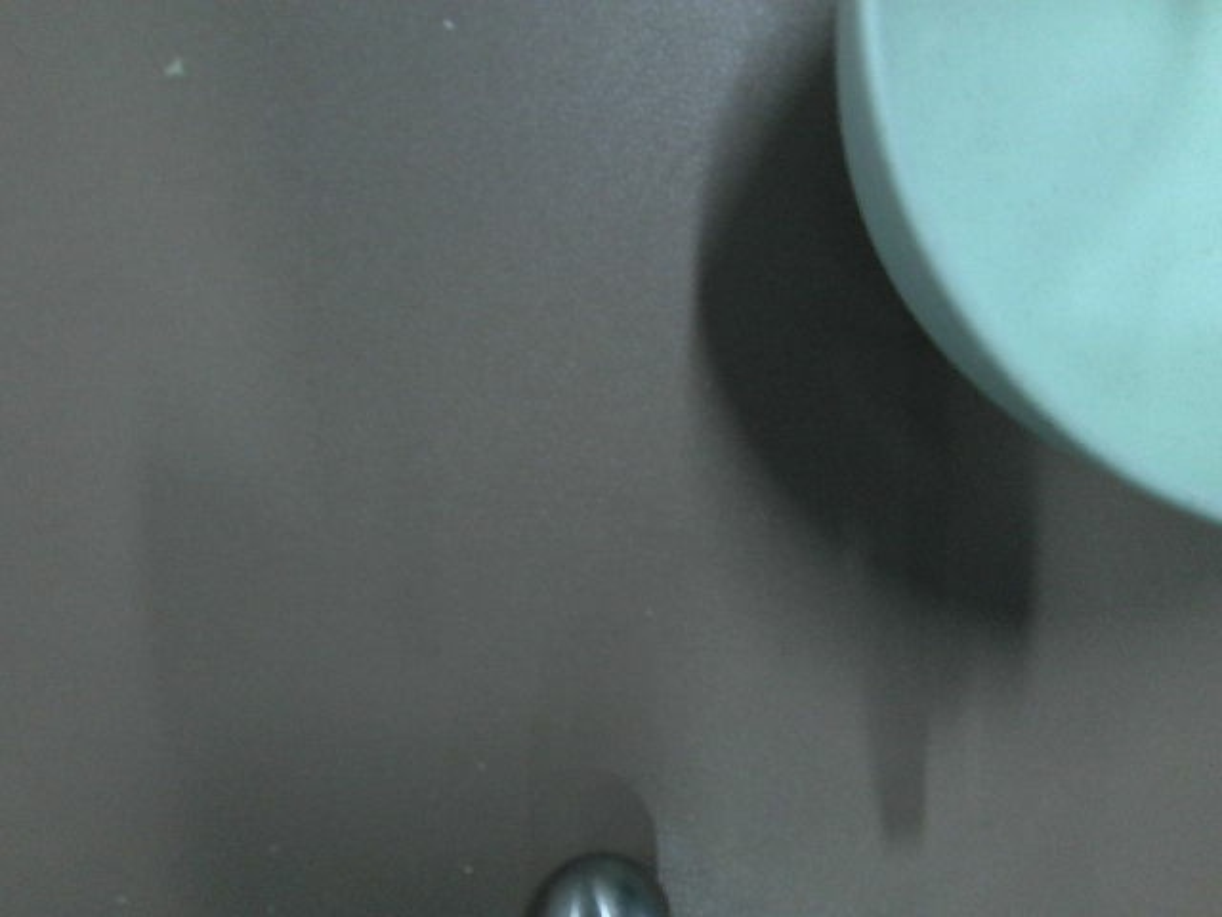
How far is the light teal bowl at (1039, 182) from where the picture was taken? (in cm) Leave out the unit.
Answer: 15.5
